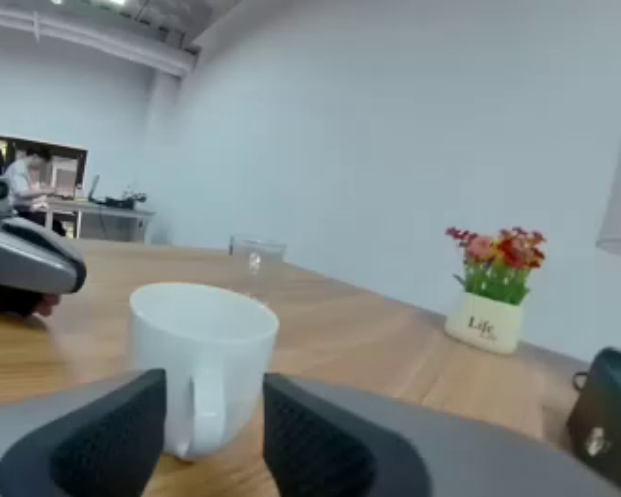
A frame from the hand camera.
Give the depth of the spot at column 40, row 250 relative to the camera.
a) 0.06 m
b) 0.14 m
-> b) 0.14 m
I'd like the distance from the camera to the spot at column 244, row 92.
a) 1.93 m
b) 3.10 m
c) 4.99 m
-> a) 1.93 m
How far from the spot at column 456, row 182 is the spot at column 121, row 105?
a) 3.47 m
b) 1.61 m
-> a) 3.47 m
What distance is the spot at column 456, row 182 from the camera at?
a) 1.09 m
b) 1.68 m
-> a) 1.09 m
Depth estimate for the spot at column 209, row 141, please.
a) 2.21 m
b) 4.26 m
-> a) 2.21 m
